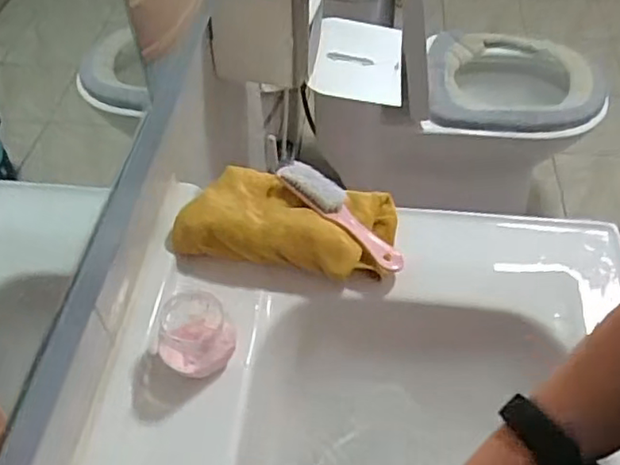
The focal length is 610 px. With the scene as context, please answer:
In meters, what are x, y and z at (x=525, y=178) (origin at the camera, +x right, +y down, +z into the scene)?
(0.535, -0.135, 1.522)

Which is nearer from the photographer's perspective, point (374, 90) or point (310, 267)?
point (310, 267)

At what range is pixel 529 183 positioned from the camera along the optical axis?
61.12 inches

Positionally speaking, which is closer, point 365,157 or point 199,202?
point 199,202

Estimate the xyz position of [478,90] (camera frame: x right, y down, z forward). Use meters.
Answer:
(0.410, -0.347, 1.497)

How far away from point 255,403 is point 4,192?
14.16 inches

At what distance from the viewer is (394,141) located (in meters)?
1.33

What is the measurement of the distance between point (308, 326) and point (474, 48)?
3.625 ft

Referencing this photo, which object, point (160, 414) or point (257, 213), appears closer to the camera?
point (160, 414)

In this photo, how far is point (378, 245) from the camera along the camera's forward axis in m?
0.60

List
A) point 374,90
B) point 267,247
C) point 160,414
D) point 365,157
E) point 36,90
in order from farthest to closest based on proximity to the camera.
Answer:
point 36,90
point 365,157
point 374,90
point 267,247
point 160,414

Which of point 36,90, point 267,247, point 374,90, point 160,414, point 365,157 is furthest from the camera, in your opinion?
point 36,90

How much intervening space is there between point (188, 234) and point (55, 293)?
150 millimetres

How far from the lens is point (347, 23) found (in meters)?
0.91

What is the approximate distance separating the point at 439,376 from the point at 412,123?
0.83 meters

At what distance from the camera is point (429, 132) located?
1.33 meters

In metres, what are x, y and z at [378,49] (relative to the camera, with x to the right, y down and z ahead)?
(0.100, -0.267, 0.897)

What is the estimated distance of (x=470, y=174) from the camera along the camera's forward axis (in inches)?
57.64

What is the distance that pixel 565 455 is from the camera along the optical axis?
40.9cm

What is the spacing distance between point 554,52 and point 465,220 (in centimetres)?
106.3

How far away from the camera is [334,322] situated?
0.60 meters

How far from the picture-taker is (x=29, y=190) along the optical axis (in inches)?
26.68

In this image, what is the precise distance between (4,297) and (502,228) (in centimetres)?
50.0
